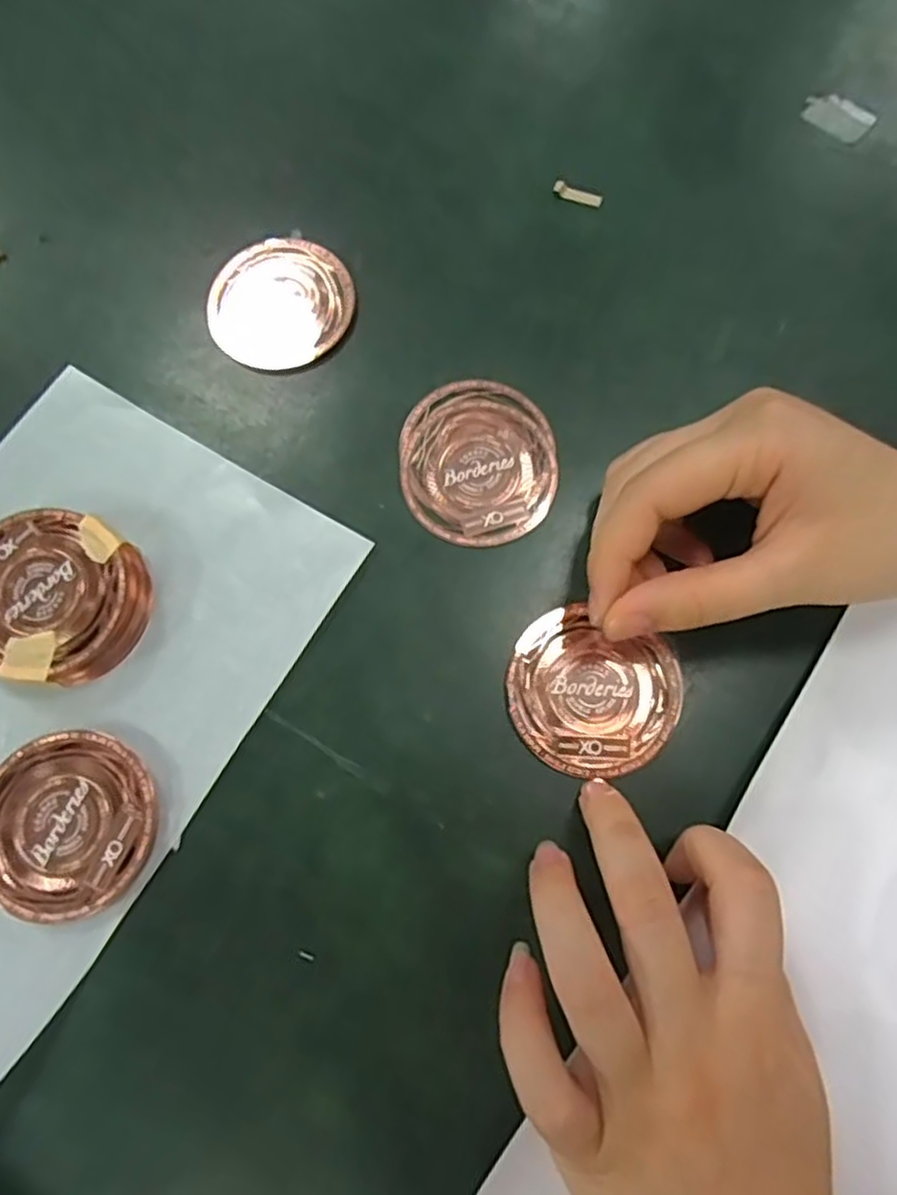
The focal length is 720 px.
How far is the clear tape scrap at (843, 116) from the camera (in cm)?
32.7
